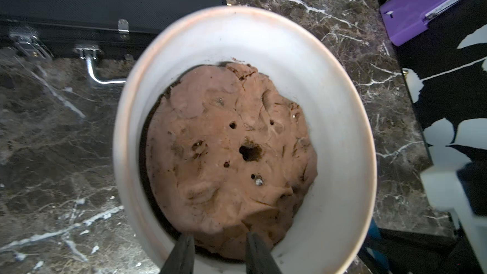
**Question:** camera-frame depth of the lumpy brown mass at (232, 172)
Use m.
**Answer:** 0.17

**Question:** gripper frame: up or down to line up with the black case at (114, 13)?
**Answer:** up

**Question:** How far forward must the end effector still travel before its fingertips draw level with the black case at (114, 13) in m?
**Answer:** 0.21

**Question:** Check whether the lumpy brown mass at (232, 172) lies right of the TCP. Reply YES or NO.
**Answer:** YES.

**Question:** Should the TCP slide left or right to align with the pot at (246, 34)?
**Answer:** right

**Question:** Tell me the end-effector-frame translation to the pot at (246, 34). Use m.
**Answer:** 0.02 to the right; 0.09 up; 0.12 forward

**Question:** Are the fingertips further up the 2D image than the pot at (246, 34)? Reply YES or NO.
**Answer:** NO.

